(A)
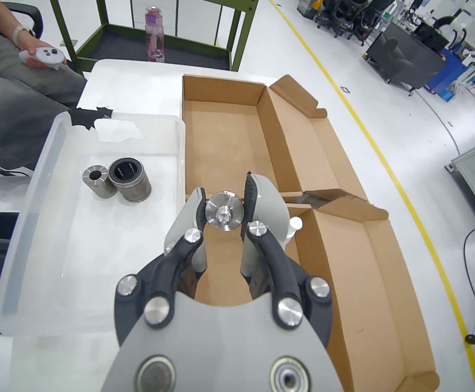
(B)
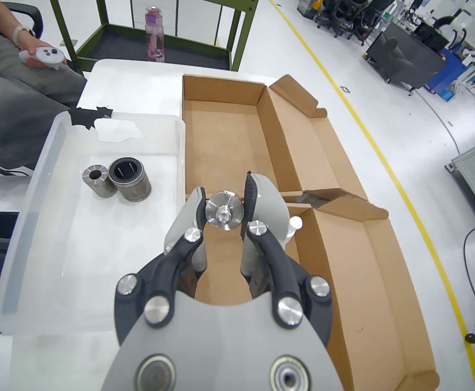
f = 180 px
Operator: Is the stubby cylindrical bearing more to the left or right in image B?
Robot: left
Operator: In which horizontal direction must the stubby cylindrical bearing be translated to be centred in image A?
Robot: right
